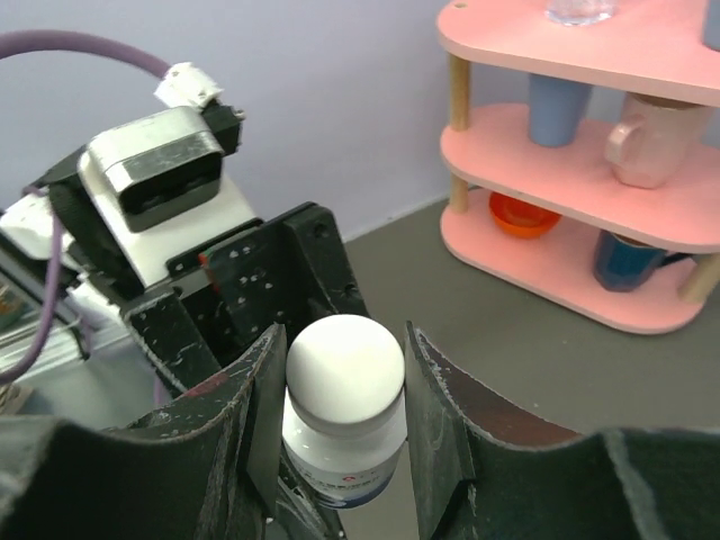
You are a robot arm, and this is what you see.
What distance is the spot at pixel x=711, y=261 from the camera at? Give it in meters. 0.530 m
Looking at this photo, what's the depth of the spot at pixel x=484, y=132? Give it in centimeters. 63.1 cm
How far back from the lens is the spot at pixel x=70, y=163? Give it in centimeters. 22.2 cm
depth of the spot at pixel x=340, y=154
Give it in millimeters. 734 mm
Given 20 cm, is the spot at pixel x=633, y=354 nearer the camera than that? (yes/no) no
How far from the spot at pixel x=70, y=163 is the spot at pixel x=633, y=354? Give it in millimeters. 658 mm
